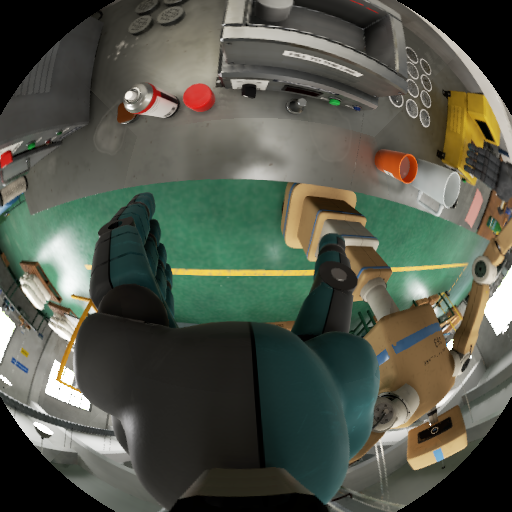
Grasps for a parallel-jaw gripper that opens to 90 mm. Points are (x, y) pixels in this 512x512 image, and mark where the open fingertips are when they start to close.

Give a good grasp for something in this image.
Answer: [[290, 93], [302, 116]]

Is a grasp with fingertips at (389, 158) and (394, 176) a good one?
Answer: No

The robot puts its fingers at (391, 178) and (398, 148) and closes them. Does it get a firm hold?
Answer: Yes

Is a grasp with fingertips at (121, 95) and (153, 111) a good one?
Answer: Yes

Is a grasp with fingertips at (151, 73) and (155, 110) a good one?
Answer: No

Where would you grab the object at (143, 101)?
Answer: [[138, 79], [143, 115]]

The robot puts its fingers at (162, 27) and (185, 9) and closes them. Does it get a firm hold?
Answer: Yes

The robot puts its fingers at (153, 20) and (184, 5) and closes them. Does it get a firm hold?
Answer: No

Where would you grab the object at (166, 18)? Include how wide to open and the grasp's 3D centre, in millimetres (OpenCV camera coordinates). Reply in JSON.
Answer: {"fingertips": [[157, 25], [187, 9]], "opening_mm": 90, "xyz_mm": [-214, -610, 87]}

